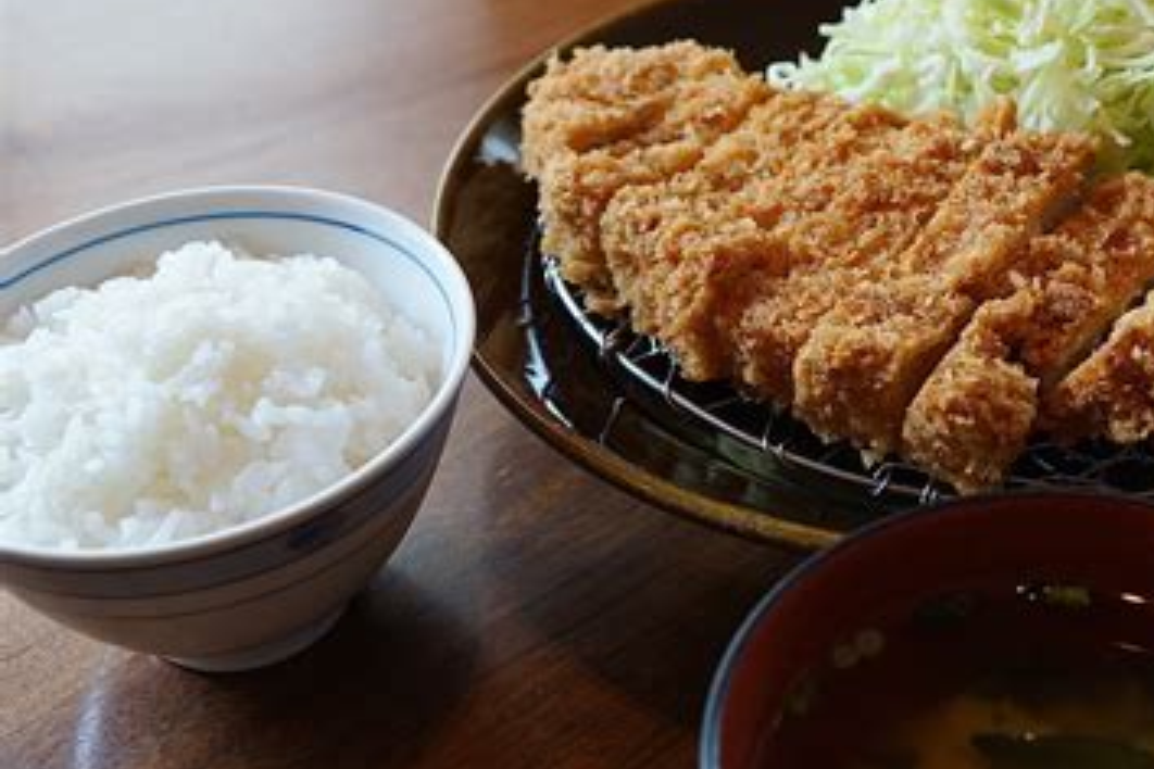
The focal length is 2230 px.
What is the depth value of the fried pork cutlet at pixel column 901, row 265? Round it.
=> 50 centimetres
